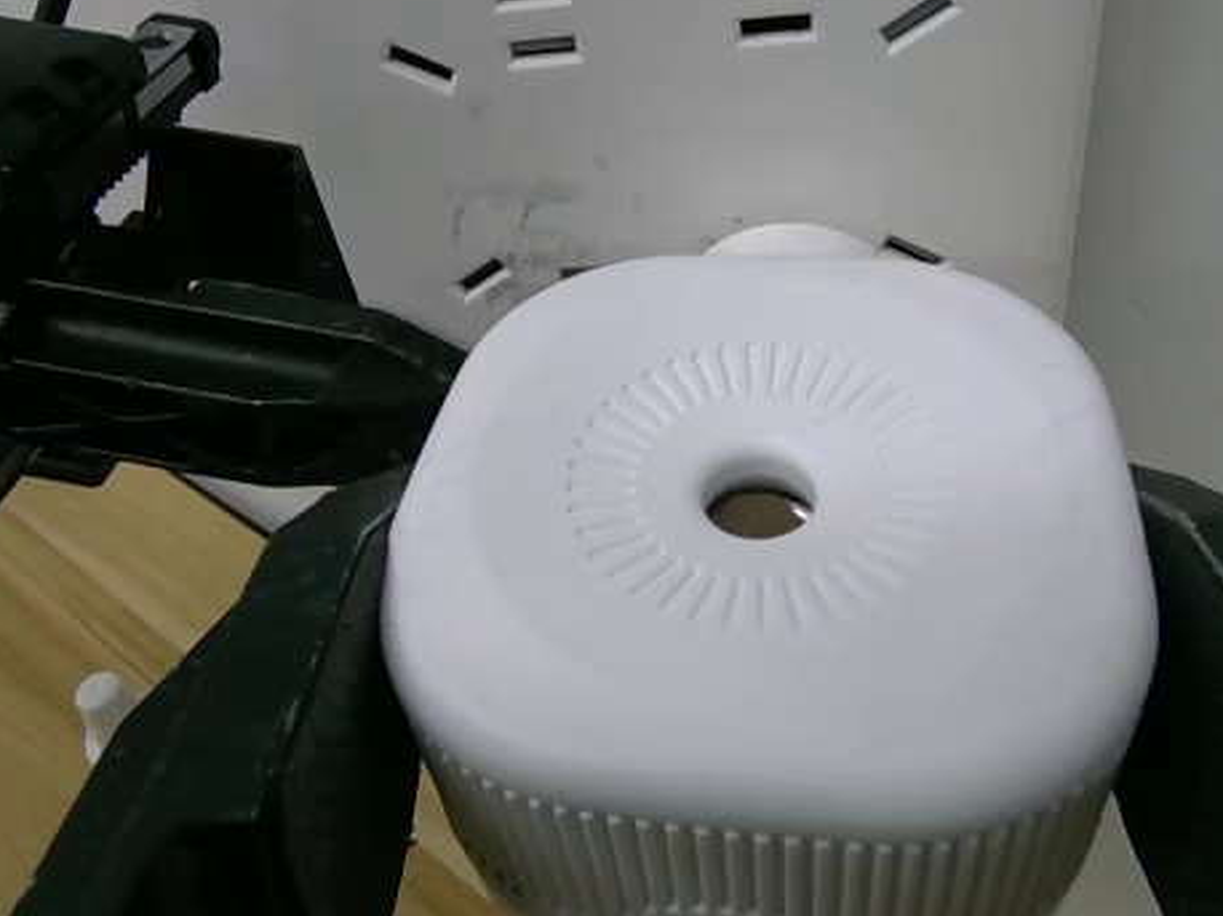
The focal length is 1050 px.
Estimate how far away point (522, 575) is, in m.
0.073
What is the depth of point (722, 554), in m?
0.076
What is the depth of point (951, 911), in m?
0.068
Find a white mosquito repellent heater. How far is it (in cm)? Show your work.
Position in the image: (773, 604)
Edges: (385, 640), (1154, 640)
Apparent span = 1154 - 385 = 769 px
Real span: about 5.2 cm
Distance from the camera = focal length * real span / apparent span = 1050 * 5.2 / 769 = 7.1 cm
